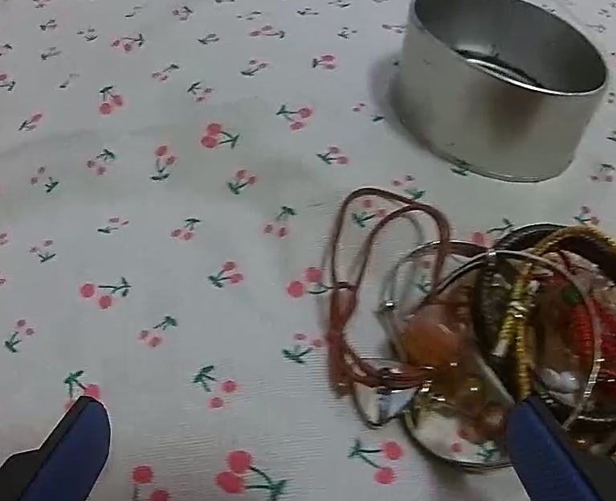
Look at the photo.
Looking through the camera, the surface at (311, 139) is about 8.4 inches away.
The range from the camera to the surface at (246, 406) is 5.5 inches.
Along the camera's viewing axis, the surface at (489, 226) is 7.6 inches out.
